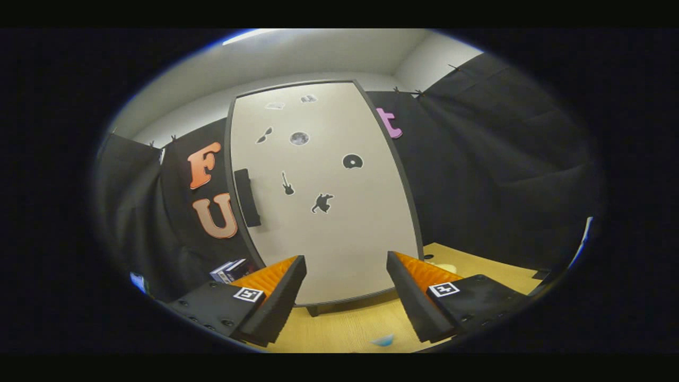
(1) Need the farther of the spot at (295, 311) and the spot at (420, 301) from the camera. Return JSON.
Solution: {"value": "spot at (295, 311)"}
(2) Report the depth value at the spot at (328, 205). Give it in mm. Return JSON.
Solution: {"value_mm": 347}
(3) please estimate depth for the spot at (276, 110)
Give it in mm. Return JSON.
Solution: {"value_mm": 362}
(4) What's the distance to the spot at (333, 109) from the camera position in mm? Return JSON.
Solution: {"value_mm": 384}
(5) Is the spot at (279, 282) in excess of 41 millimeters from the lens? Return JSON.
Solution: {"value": true}
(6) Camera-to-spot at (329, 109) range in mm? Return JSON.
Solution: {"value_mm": 382}
